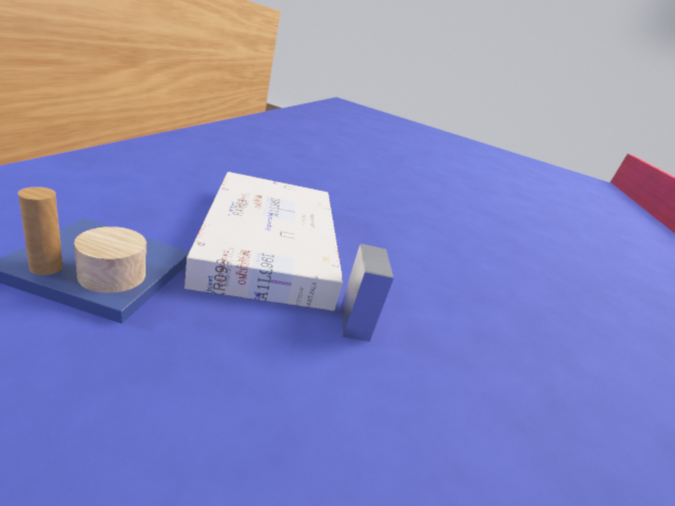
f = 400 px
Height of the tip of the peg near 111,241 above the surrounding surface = 3.0 cm
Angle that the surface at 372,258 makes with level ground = 0°
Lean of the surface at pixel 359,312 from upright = 0°
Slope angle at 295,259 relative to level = 0°
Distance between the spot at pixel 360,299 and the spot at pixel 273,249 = 10.0 cm
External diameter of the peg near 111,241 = 4.7 cm
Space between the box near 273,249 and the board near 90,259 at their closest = 0.5 cm
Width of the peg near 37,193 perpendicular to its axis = 2.1 cm
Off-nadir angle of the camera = 62°
